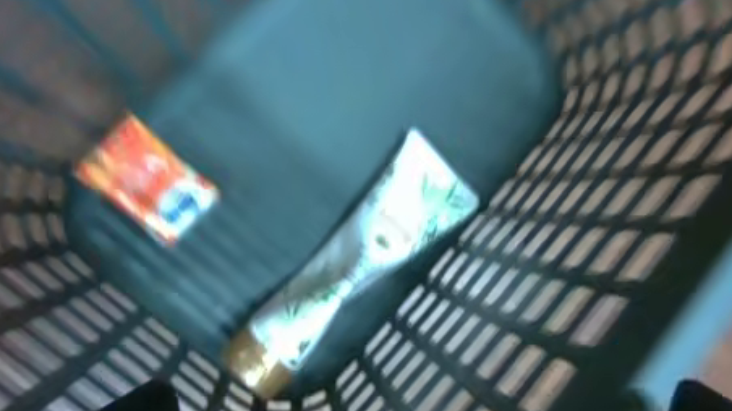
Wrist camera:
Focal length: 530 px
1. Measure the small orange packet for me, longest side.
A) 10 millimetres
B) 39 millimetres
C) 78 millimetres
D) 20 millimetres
C
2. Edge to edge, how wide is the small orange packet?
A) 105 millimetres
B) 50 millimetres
B
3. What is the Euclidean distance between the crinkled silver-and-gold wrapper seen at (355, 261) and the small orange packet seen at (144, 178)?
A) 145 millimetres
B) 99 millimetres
A
